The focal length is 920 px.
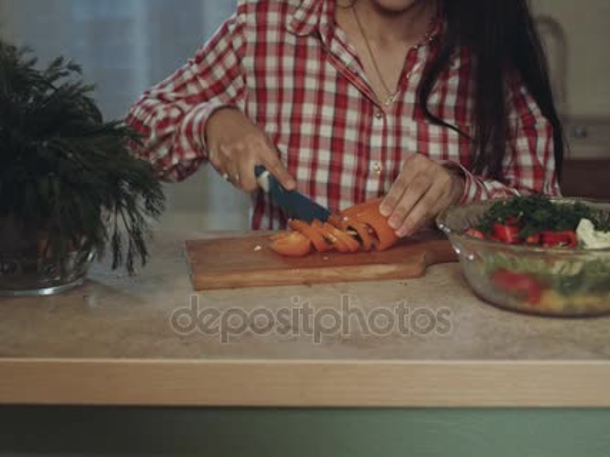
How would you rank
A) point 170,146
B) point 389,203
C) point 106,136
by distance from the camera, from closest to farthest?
point 106,136, point 389,203, point 170,146

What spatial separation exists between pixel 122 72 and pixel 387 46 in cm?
159

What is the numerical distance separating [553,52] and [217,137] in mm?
1900

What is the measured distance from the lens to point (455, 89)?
1.71 metres

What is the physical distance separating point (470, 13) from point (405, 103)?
0.20 m

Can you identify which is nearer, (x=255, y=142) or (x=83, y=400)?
(x=83, y=400)

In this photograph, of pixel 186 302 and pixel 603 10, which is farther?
pixel 603 10

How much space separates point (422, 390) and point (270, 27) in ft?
3.15

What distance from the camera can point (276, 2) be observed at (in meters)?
1.72

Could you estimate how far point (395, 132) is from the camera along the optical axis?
1.70 metres

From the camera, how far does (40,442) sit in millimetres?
1065

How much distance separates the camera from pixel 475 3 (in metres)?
1.61

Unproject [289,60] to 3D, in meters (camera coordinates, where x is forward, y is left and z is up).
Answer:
(1.72, 0.03, 0.31)

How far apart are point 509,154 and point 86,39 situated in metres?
1.85

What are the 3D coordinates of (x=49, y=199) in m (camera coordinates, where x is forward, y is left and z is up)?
(1.04, 0.29, 0.03)

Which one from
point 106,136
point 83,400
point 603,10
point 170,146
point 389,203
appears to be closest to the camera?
point 83,400

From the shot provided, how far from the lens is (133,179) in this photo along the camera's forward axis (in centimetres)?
112

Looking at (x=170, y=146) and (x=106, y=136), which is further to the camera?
(x=170, y=146)

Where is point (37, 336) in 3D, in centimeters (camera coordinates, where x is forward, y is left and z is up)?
(102, 30, -12)

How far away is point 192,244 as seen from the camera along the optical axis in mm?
1361

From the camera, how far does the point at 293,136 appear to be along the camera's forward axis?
1.74 m

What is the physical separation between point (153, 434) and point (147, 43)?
2.22 m

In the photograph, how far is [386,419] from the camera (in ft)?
3.37
